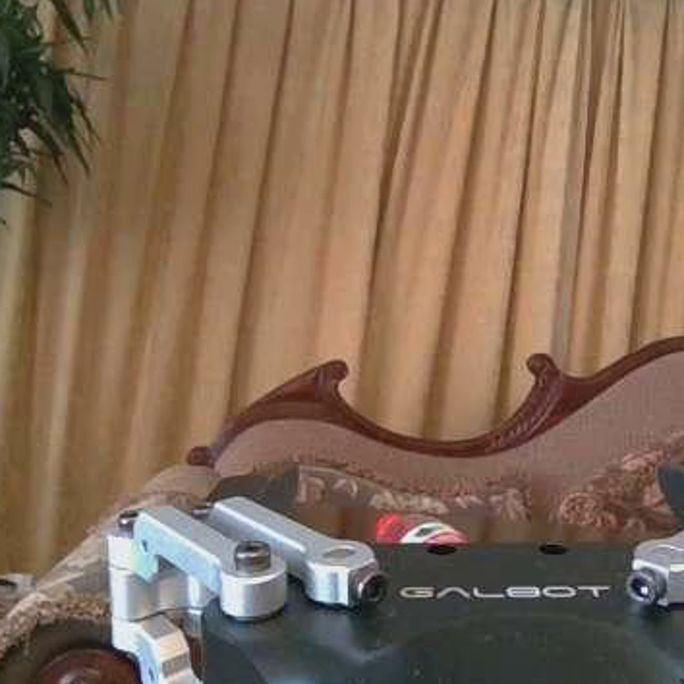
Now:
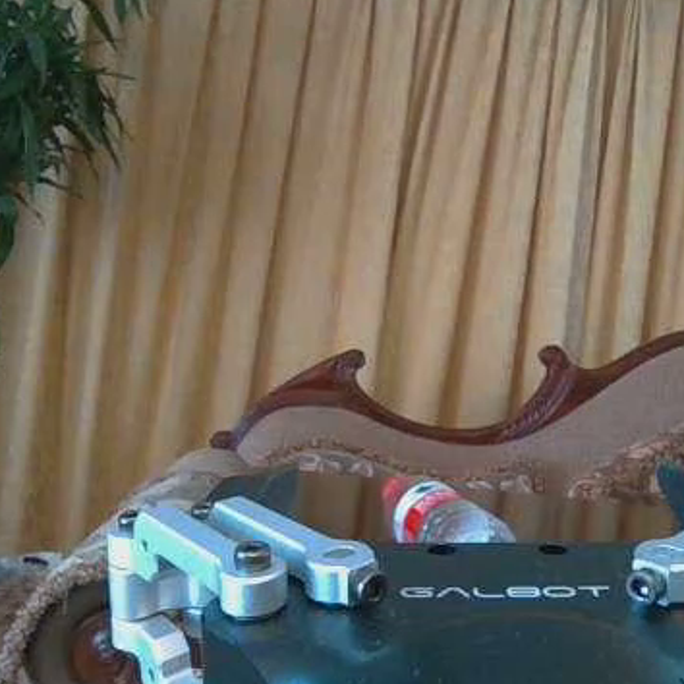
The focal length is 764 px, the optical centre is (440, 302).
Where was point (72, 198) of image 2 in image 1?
[39, 204]
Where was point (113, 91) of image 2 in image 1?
[81, 92]
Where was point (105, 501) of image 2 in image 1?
[77, 521]
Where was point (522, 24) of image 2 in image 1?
[506, 24]
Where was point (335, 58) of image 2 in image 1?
[314, 59]
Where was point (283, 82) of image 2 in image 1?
[260, 83]
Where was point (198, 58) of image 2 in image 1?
[171, 59]
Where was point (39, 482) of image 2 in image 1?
[7, 500]
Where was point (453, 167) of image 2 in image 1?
[436, 170]
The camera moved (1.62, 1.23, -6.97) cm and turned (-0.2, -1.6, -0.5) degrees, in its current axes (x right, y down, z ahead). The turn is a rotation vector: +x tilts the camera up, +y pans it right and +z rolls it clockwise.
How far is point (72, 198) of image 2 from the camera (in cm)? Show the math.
Match in image 1: (39, 204)
Lens distortion: small
Corrected for the turn = (39, 204) rotated by (0.2, 1.6, 0.5) degrees = (67, 199)
Disparity in x = 67 - 72 = -5 px, too small to triangulate
Estimated depth ≈ 248.5 cm
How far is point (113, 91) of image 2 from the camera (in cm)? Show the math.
Match in image 1: (81, 92)
Lens distortion: small
Corrected for the turn = (81, 92) rotated by (0.2, 1.6, 0.5) degrees = (108, 89)
Disparity in x = 108 - 113 = -5 px, too small to triangulate
Estimated depth ≈ 248.1 cm
